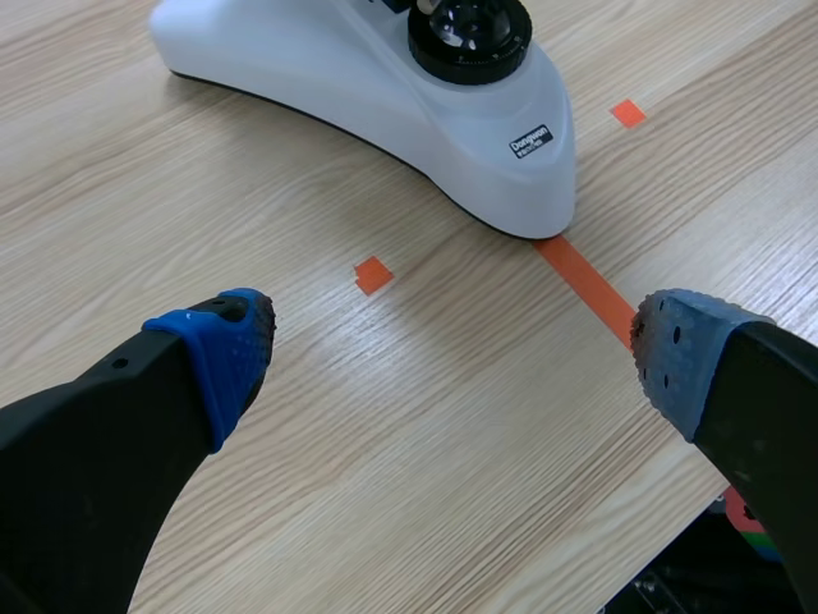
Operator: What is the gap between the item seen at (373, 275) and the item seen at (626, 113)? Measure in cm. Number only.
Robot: 19.6
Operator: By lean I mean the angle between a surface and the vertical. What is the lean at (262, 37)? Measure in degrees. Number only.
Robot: 55
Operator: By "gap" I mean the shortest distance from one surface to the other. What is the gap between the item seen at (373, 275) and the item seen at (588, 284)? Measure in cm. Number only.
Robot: 8.9
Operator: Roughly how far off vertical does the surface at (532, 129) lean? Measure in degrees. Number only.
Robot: 68
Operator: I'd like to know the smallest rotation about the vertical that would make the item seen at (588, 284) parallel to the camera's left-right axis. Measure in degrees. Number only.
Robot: 54
